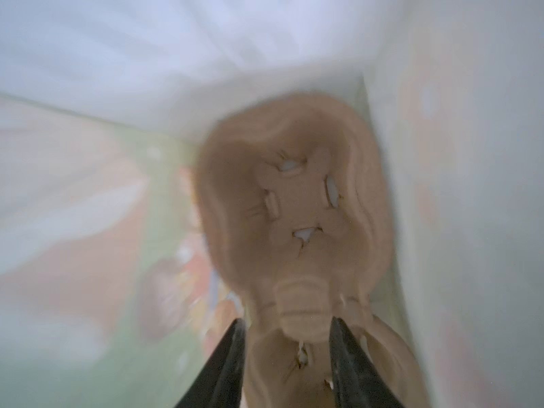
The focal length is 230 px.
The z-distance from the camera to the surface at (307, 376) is 0.151 metres.
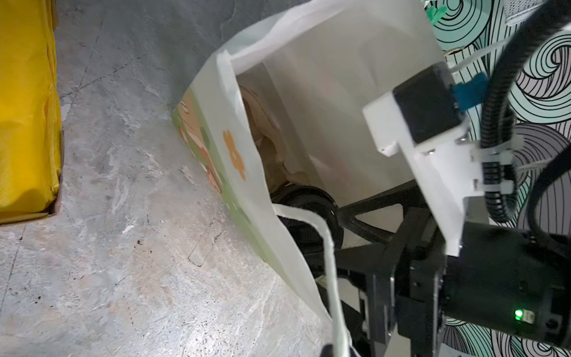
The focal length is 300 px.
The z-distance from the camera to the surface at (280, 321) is 0.427 metres.
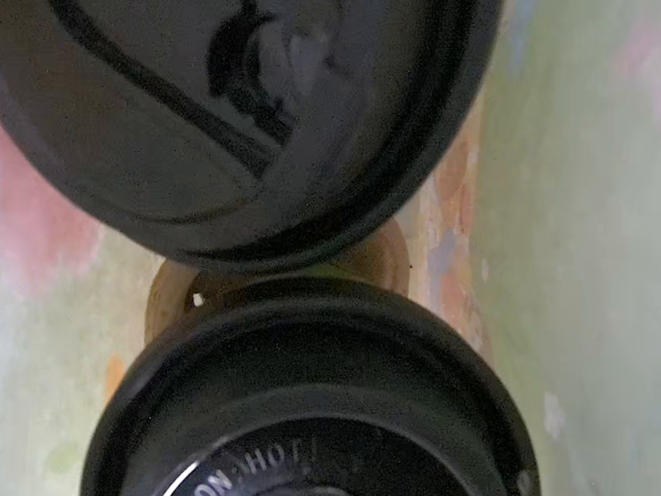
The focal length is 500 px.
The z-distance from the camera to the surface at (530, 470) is 0.093 metres.
